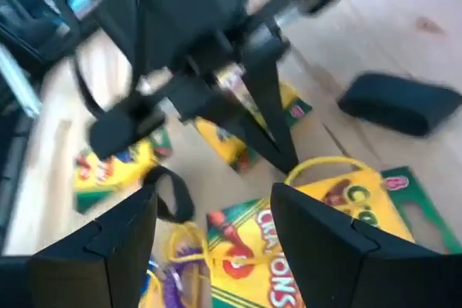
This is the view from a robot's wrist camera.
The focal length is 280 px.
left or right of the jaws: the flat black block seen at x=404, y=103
right
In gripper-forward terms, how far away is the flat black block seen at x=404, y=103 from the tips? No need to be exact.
5 centimeters
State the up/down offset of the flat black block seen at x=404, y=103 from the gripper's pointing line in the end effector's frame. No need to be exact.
3 centimeters up
